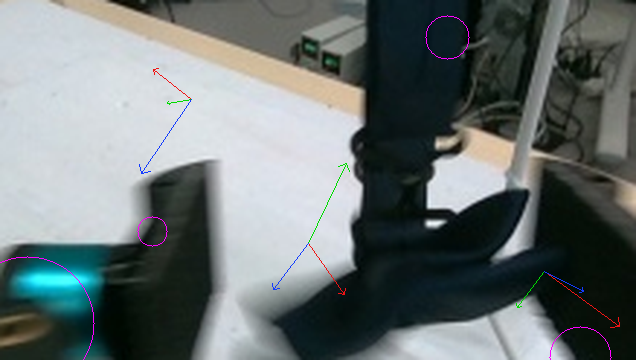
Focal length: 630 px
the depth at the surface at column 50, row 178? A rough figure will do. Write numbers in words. three hundred eighty-three millimetres
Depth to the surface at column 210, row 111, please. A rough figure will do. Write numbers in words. four hundred fifty-five millimetres
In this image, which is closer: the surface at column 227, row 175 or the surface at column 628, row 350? the surface at column 628, row 350
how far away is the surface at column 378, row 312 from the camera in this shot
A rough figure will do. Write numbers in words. one hundred twenty-eight millimetres
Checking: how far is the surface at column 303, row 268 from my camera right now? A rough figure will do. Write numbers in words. three hundred twenty-three millimetres
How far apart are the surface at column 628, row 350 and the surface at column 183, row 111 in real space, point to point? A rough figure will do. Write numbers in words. four hundred four millimetres
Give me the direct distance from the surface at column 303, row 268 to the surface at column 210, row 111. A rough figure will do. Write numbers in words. one hundred seventy-seven millimetres
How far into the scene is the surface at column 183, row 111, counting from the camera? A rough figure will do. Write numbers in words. four hundred fifty-four millimetres
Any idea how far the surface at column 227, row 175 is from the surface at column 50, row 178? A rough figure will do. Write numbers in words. one hundred eight millimetres
